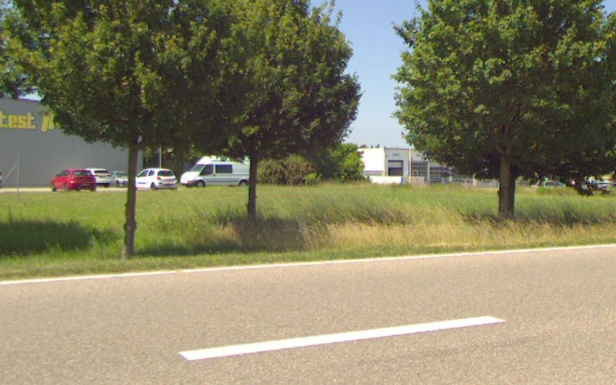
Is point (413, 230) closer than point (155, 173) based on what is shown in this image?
Yes

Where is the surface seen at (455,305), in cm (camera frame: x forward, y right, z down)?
(744, 146, 106)

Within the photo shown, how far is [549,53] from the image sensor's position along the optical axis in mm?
17654

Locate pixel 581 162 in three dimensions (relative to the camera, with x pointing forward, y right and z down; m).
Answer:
(25.84, 9.51, -1.00)

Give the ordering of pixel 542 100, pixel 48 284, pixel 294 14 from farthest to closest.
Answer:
pixel 294 14, pixel 542 100, pixel 48 284

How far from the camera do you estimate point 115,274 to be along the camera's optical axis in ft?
28.8

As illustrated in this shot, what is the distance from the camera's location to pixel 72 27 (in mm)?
13030

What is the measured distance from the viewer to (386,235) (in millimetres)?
14160

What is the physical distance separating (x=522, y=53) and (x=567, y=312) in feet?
36.2

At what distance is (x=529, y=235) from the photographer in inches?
517

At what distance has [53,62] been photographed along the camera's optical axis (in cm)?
1281

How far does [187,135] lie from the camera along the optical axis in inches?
592

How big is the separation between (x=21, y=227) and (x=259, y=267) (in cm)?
1213

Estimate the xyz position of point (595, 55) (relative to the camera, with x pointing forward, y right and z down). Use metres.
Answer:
(19.69, 7.69, -3.51)

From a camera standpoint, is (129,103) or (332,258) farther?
(129,103)

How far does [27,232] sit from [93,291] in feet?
38.2

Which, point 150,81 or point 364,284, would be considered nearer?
point 364,284

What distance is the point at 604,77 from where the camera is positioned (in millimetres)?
17709

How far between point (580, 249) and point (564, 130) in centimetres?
1243

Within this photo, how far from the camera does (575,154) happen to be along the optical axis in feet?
78.0

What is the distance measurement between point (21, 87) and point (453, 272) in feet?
32.7

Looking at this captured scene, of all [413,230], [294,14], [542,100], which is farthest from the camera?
[294,14]

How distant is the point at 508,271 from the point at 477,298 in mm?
2096
